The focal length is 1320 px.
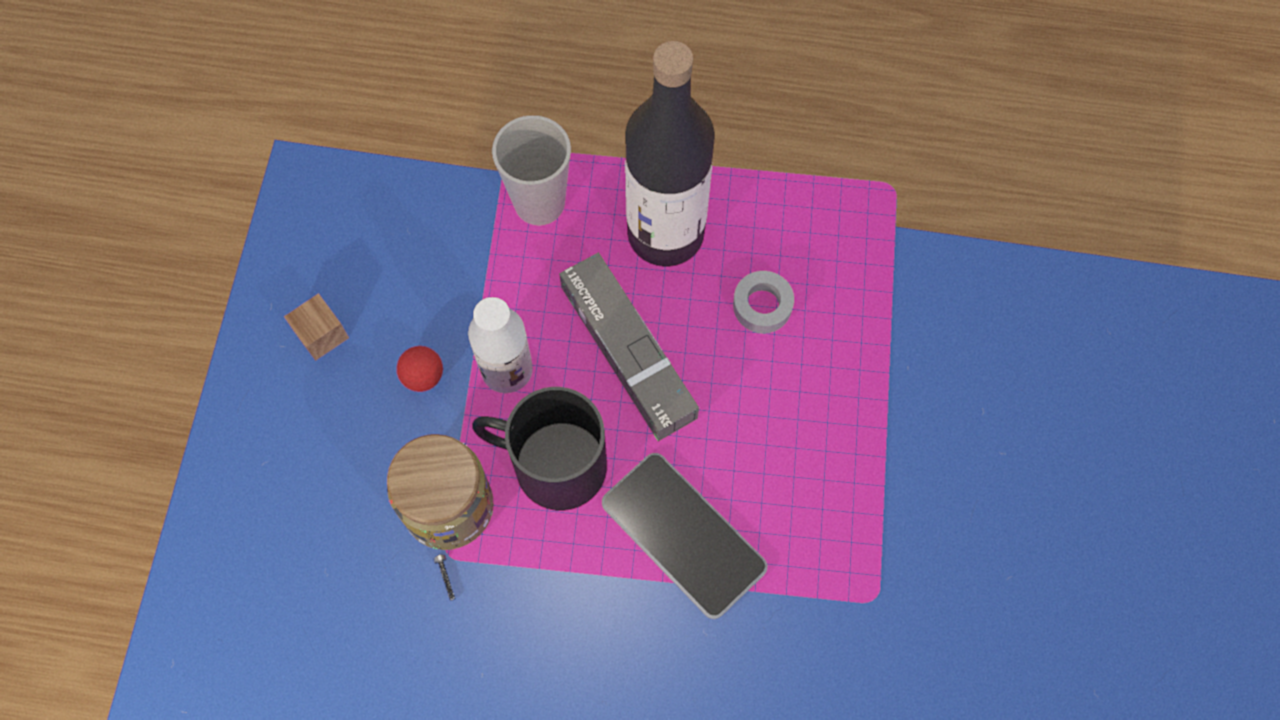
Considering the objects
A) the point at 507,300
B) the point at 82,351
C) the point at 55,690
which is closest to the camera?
the point at 507,300

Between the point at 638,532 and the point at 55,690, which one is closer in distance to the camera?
the point at 638,532

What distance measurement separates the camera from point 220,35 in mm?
2152

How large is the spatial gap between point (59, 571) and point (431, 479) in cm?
100.4

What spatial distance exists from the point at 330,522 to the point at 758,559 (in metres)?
0.386

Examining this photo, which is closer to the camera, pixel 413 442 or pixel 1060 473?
pixel 413 442

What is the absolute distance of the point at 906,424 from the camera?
1219 mm

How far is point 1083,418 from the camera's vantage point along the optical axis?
1221 millimetres

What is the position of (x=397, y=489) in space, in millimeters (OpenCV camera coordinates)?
(-201, 108, 1093)

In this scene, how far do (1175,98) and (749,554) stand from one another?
135.0cm

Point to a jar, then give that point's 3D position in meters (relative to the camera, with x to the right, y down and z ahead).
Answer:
[440,491], at (-0.166, 0.109, 1.092)

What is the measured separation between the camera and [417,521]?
1.090 m

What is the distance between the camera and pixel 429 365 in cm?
119.8

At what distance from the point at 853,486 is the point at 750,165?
0.968 metres

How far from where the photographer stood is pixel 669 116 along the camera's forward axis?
105.4cm

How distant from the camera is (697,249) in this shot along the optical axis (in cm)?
127.1

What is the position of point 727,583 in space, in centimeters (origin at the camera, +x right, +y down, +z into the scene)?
(7.7, 19.7, 115.7)

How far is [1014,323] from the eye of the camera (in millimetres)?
1254
